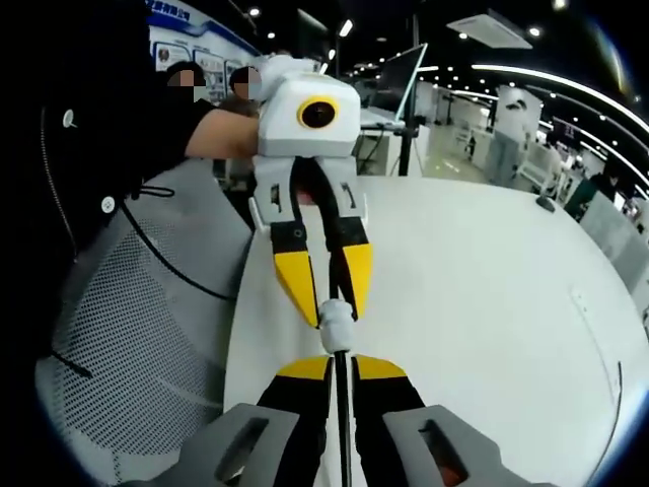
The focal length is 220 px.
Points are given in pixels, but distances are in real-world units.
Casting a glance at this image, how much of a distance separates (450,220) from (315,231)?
0.264 meters

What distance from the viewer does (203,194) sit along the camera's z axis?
25.9cm

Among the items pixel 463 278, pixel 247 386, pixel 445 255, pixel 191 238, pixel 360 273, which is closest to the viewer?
pixel 360 273

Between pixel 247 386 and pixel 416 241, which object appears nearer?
pixel 247 386

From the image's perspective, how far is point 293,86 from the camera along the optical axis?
10.2 cm

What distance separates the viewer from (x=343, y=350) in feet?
0.369

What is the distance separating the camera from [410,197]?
0.443m

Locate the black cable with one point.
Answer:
(342, 420)

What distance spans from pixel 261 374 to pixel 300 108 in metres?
0.223

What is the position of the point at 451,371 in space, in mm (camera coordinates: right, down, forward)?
(121, 122, 169)

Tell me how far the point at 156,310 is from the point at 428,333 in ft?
0.914

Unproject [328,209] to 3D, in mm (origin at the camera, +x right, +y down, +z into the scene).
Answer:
(-4, -32, 160)

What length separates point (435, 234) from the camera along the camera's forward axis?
341mm

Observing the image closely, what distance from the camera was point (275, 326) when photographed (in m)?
0.217

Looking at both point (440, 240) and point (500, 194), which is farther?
point (500, 194)

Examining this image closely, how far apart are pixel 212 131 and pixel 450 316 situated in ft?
1.197

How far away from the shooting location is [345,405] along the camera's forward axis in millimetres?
95

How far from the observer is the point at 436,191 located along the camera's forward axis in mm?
479
